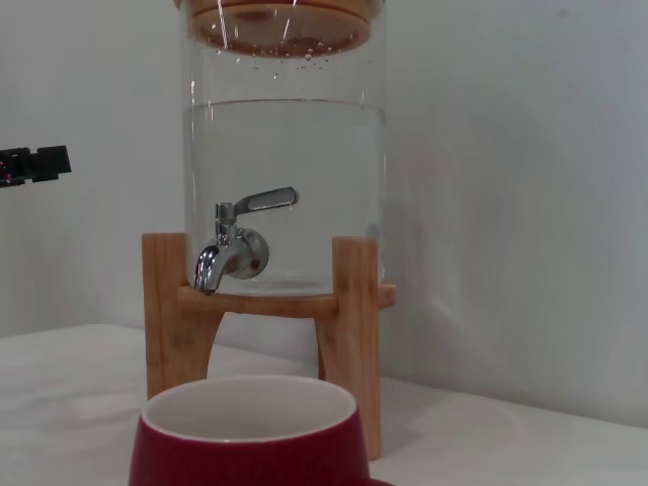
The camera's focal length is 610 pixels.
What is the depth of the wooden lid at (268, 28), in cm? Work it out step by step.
True size ≈ 12.4 cm
Endpoints: (189, 28), (370, 28)
Size in the image = 370 − 189 = 181 px
Distance from the camera = focal length × true size ÷ size in the image = 610 × 12.4 ÷ 181 = 41.8 cm
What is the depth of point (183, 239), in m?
0.465
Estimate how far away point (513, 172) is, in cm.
50.6
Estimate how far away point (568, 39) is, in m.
0.473
